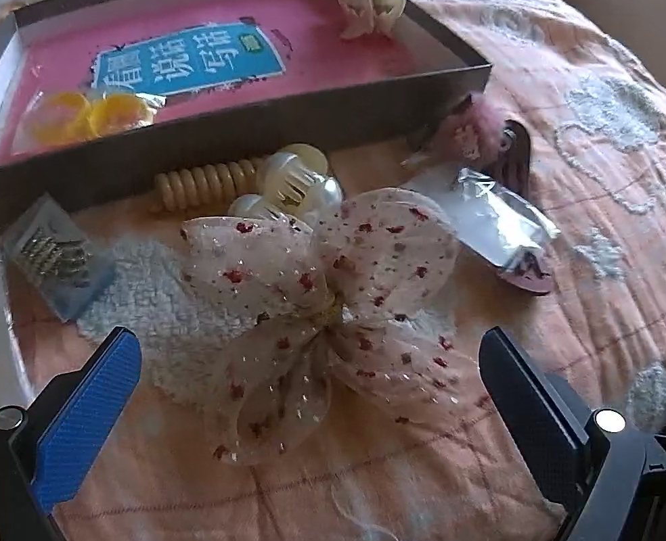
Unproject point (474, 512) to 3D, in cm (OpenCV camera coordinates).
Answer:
(5.5, 9.5, 13.5)

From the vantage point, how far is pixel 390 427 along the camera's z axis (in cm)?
14.3

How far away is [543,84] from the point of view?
277 millimetres

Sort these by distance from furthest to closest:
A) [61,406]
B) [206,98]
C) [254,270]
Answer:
[206,98]
[254,270]
[61,406]

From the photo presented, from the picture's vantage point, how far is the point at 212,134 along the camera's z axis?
164 millimetres

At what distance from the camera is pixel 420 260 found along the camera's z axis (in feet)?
0.44

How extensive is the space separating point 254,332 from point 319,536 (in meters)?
0.08

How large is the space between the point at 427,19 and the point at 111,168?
0.22m

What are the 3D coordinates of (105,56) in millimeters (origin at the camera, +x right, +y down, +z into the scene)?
(-162, -149, 235)

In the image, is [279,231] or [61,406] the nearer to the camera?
[61,406]

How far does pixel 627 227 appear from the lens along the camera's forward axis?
210 mm

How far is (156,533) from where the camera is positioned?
0.372 ft

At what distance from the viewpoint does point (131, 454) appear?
12.4 centimetres

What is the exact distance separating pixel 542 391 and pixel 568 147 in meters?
0.22

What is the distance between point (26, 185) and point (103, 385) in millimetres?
113

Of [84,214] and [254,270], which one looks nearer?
[254,270]

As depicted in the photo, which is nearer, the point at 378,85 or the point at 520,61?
the point at 378,85

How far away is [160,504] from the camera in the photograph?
0.12 meters

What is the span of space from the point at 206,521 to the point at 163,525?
0.60 inches

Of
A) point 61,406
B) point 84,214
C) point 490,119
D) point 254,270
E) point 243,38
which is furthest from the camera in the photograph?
point 243,38

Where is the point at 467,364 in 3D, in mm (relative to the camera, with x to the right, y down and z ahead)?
(52, 38, 155)

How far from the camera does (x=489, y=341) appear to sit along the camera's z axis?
0.11 meters

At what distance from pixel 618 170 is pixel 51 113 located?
14.28 inches
